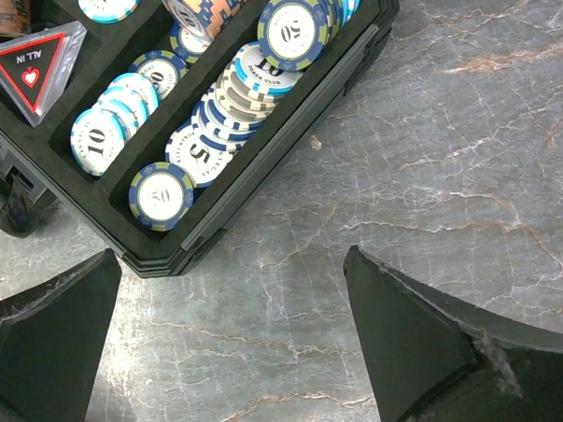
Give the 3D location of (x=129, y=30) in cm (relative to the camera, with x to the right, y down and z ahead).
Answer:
(-8.9, -10.5, 22.6)

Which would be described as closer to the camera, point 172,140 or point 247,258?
point 172,140

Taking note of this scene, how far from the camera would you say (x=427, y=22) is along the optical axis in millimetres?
274

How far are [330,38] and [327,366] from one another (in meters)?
0.19

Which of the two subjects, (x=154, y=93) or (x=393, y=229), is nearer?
(x=154, y=93)

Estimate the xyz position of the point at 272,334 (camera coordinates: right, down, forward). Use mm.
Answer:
(-6, 77, 252)

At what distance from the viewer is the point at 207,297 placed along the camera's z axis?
0.842 ft

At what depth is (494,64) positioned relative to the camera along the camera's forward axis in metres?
0.27

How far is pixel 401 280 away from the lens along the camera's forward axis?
0.11m

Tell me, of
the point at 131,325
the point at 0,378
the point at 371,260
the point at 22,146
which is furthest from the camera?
the point at 131,325

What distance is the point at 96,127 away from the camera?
227 mm

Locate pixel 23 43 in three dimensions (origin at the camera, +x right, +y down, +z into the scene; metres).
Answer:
(-0.159, -0.104, 0.232)

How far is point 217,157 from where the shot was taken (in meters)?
0.23

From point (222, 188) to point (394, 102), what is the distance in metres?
0.13

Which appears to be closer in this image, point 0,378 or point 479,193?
point 0,378

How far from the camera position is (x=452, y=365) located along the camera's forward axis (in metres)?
0.08

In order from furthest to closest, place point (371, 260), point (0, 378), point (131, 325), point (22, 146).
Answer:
point (131, 325), point (22, 146), point (371, 260), point (0, 378)

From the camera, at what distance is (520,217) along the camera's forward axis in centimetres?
25.5

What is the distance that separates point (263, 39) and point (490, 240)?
177 millimetres

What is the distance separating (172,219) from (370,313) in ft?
0.44

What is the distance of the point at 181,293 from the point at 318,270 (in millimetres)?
90

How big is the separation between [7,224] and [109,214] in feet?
0.31

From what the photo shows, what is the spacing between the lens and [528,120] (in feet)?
0.86
